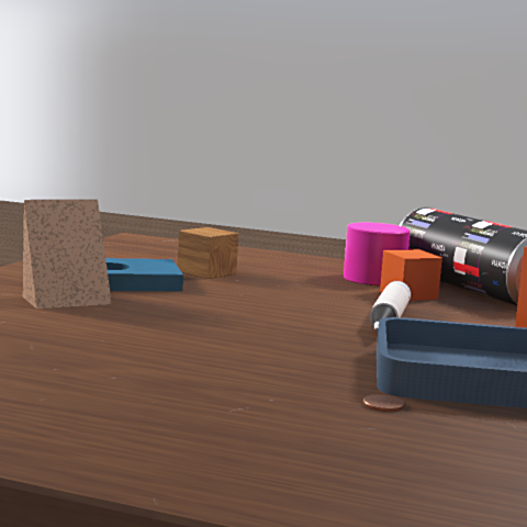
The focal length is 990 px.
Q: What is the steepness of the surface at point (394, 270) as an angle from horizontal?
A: 90 deg.
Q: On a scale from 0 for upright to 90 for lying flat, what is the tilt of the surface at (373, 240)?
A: 0 deg.
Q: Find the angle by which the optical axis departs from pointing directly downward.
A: 79 deg.
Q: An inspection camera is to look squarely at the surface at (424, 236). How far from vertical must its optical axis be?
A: 69 deg.
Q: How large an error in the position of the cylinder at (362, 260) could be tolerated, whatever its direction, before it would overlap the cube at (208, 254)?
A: 82mm.
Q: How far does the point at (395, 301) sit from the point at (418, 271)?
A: 84mm.
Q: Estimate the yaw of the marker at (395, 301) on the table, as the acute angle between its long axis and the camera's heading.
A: 14 deg.
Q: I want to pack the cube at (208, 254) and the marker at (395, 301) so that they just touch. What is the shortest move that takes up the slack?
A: 128mm.
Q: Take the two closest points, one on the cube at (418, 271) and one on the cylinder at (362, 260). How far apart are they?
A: 15mm.
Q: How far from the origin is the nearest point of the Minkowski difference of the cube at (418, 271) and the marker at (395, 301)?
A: 19mm.
